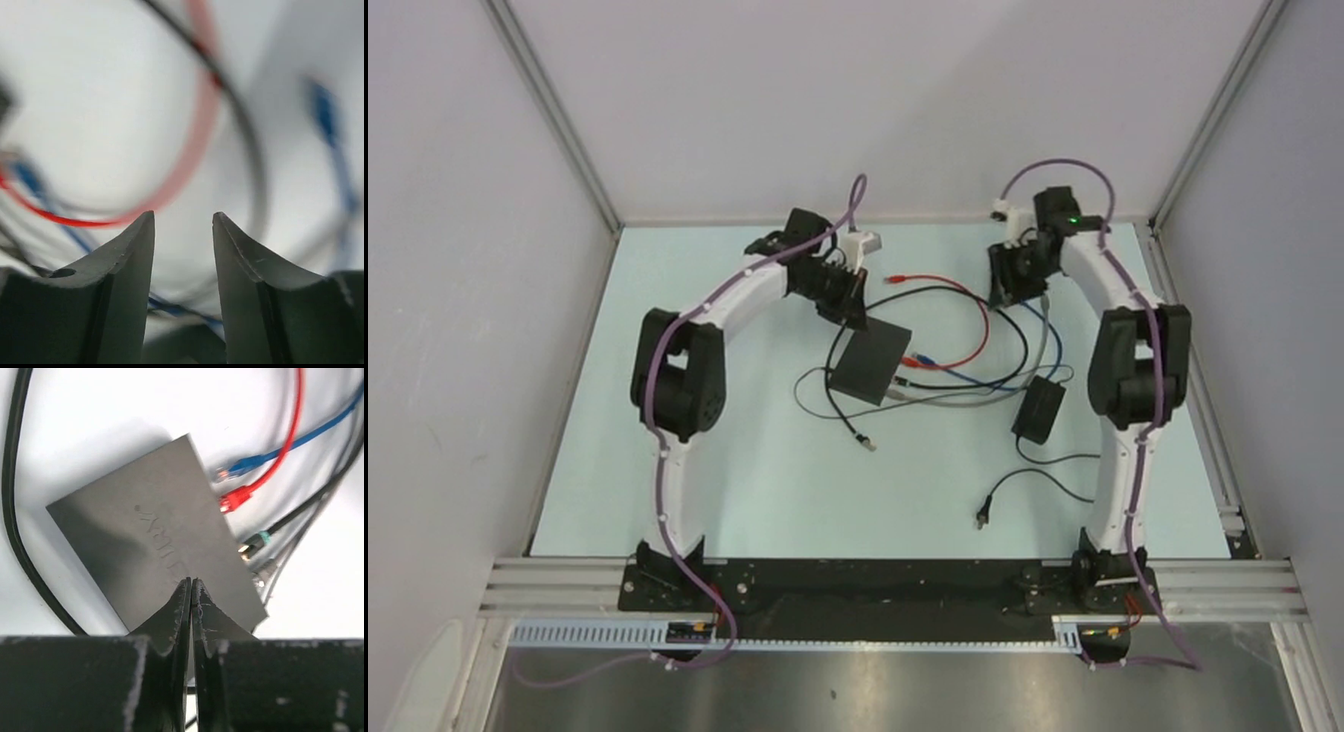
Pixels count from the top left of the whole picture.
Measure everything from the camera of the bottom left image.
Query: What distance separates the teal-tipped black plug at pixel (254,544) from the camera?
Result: Close to 0.232 metres.
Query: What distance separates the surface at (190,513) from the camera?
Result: Close to 0.200 metres.
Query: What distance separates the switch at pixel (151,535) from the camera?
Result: Close to 0.193 metres.
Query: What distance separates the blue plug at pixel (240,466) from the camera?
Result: Close to 0.224 metres.
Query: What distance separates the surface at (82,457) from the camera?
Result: Close to 0.190 metres.
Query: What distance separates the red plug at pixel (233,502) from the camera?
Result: Close to 0.219 metres.
